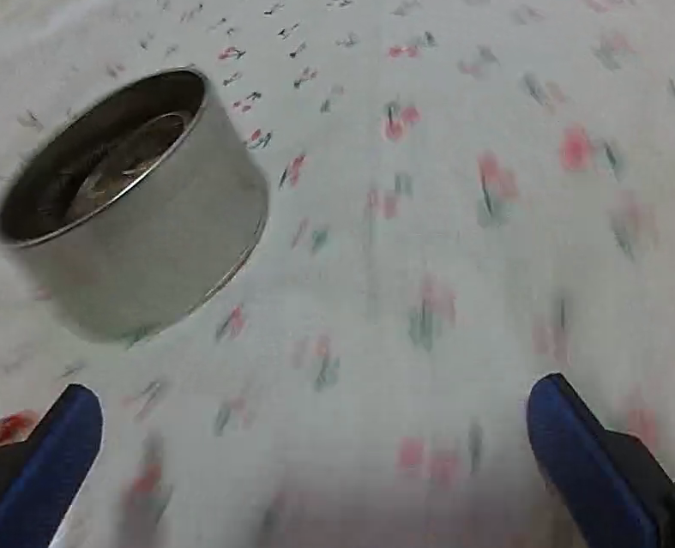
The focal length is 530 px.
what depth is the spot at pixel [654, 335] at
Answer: approximately 9.7 cm
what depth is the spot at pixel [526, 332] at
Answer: approximately 11.0 cm
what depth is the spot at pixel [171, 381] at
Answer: approximately 14.7 cm
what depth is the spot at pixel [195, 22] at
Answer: approximately 31.7 cm
